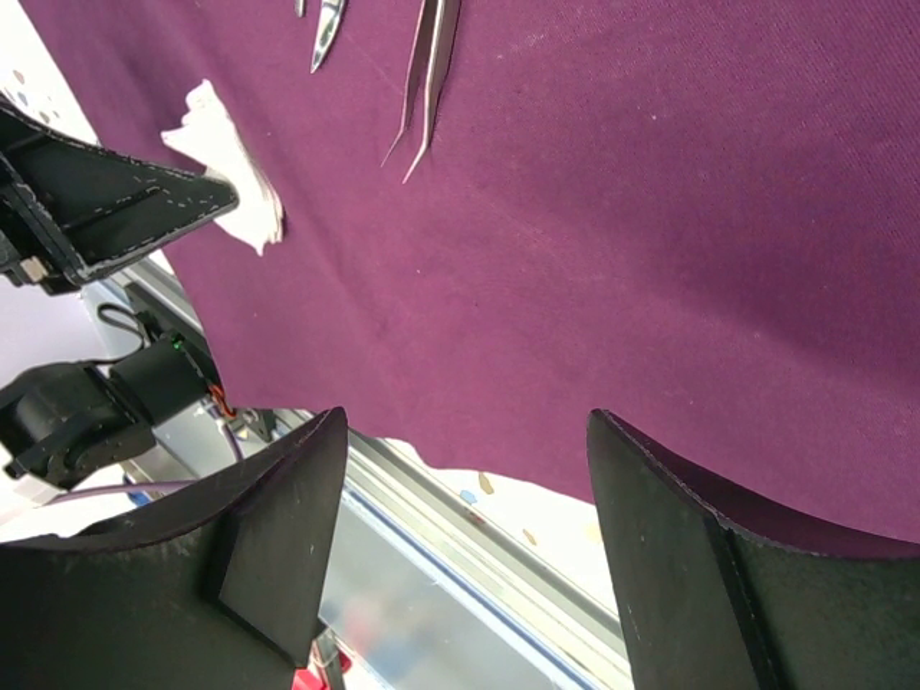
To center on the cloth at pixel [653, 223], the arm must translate right.
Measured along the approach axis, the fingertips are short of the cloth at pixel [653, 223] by 5.2 centimeters.
